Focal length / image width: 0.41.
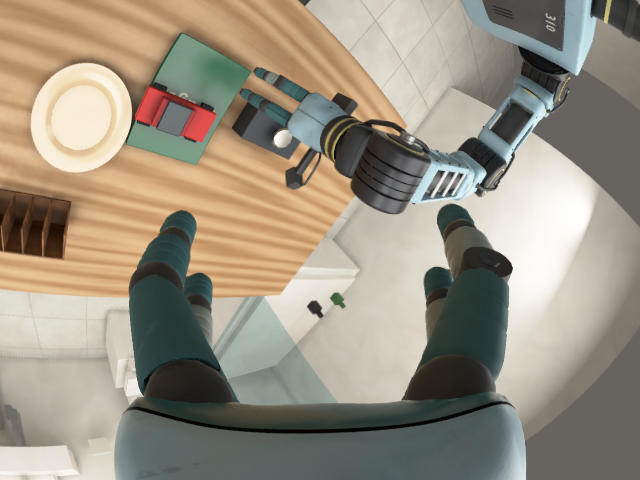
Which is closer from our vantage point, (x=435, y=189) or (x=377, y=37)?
(x=435, y=189)

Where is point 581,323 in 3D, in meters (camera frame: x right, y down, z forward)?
(1.961, 0.626, 1.202)

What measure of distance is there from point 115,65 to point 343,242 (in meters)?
2.390

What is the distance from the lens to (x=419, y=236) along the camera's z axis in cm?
212.5

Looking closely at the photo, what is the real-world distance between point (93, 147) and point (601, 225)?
2685 millimetres

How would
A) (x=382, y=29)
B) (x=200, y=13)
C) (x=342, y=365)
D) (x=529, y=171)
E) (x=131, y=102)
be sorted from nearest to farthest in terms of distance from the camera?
(x=200, y=13)
(x=131, y=102)
(x=382, y=29)
(x=529, y=171)
(x=342, y=365)

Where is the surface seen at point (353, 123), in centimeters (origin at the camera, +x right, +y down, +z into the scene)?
(3.6, -12.6, 26.5)

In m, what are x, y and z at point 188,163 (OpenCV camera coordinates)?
(-0.278, -0.162, 0.494)

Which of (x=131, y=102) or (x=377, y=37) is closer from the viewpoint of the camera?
(x=131, y=102)

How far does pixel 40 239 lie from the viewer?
29.4cm

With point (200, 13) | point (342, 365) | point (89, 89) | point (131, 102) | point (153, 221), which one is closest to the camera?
point (89, 89)

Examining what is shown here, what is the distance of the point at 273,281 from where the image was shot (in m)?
1.005

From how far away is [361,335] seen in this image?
233.3cm

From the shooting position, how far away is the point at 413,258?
2.136 m

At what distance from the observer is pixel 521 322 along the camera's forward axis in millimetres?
1522

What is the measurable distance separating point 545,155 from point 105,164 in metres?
2.550

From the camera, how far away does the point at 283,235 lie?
0.854m

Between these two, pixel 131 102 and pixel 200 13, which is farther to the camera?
pixel 131 102

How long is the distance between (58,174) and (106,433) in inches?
86.61

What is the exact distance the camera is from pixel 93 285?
0.499 metres

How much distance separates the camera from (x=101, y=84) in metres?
0.268

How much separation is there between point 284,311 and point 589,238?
2.463 meters

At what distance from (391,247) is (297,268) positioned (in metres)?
1.420
